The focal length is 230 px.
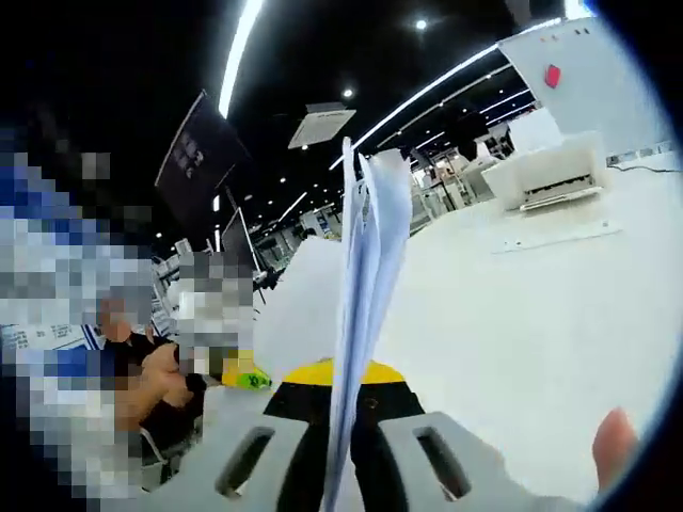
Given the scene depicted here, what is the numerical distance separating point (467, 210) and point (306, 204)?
4.549 meters

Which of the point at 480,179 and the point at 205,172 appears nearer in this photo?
the point at 205,172

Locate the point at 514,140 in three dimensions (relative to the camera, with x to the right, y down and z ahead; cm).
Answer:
(66.6, -45.9, 58.6)

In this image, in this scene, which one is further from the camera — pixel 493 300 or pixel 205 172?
pixel 205 172

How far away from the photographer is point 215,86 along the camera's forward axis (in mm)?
1508

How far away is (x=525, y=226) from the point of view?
37.5 cm

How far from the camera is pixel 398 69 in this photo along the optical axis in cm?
251.8

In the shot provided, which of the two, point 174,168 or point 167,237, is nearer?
point 174,168

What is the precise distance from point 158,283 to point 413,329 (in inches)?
197.26

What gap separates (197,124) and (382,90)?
3628 mm

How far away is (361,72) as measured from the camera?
238.3 centimetres

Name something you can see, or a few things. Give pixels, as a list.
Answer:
- white printer (544, 176)

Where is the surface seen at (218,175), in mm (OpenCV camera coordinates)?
(-449, -300, 681)

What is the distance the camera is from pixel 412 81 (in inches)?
115.69

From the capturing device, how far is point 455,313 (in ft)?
0.900

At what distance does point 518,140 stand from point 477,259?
2.123ft

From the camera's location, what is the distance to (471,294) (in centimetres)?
29.0

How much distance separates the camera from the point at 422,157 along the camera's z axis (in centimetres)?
327.7
